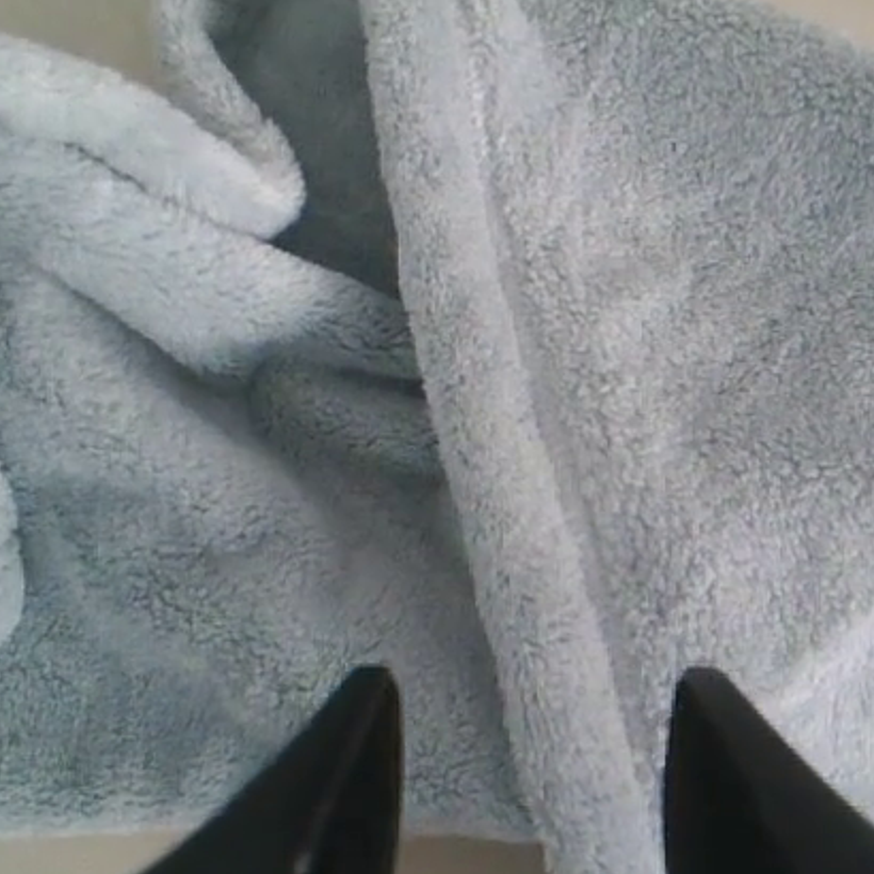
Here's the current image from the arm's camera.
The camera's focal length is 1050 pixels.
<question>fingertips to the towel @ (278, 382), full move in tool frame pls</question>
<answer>Left 53 mm, then up 12 mm, then forward 106 mm</answer>
